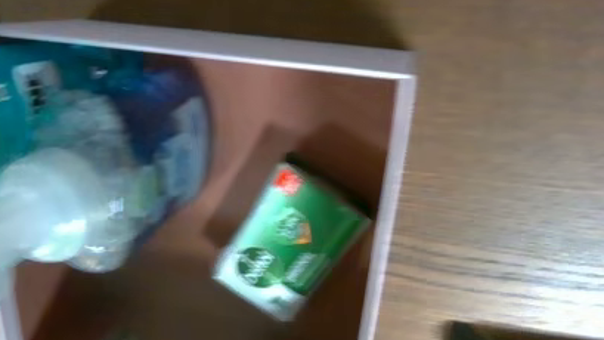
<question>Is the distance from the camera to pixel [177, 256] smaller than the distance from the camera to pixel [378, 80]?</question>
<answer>no</answer>
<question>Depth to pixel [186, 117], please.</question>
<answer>242 millimeters</answer>
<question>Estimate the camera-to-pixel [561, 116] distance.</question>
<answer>241 millimeters</answer>
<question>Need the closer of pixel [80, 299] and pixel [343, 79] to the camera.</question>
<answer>pixel [343, 79]</answer>
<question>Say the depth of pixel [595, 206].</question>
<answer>252 millimeters</answer>
